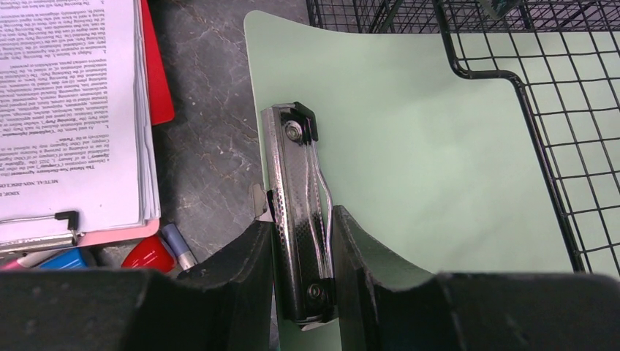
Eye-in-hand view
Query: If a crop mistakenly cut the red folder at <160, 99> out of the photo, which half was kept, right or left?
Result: right
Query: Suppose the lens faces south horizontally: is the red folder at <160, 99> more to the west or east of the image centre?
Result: east
